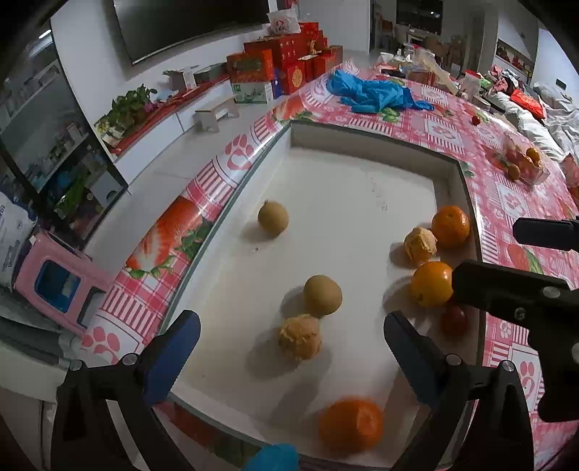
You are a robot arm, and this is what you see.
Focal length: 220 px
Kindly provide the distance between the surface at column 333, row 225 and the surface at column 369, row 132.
Just about 12.4 centimetres.
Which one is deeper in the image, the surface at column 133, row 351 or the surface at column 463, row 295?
The farther one is the surface at column 133, row 351.
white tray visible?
yes
